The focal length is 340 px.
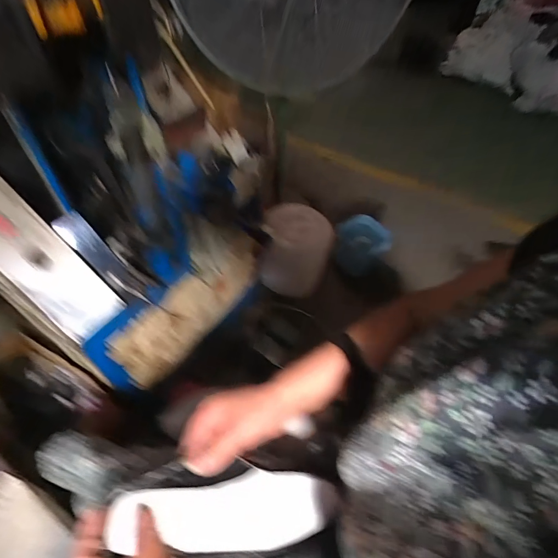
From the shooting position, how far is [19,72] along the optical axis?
0.539 meters

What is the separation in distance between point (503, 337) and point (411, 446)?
10.3 cm

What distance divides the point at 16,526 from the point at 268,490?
0.327 m

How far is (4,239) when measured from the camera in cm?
68.3

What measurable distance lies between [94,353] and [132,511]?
1.816 feet

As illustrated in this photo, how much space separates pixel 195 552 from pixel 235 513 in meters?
0.047

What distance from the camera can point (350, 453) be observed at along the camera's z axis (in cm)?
29.3

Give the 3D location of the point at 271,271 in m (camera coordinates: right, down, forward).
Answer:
(-0.034, -0.032, 1.461)

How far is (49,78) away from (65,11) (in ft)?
0.398

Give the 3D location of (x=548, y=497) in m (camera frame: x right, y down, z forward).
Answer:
(0.133, 0.108, 0.168)

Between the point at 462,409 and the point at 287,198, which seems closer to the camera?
the point at 462,409

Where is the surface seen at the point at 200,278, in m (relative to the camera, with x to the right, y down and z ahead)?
(-0.221, -0.001, 0.951)

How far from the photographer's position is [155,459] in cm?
45.0

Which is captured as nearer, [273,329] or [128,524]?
[128,524]

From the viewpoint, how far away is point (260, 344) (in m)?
1.323

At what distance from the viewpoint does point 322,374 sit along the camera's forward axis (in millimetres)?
402

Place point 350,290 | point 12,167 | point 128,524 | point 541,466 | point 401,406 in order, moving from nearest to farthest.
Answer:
1. point 541,466
2. point 401,406
3. point 128,524
4. point 12,167
5. point 350,290

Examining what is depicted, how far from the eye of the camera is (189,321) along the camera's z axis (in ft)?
3.399

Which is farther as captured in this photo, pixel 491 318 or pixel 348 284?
pixel 348 284

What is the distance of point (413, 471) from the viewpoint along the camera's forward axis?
25.3cm

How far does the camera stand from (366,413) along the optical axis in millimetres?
466

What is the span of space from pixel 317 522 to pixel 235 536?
0.082 m

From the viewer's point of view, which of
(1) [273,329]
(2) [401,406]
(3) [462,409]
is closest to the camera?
(3) [462,409]
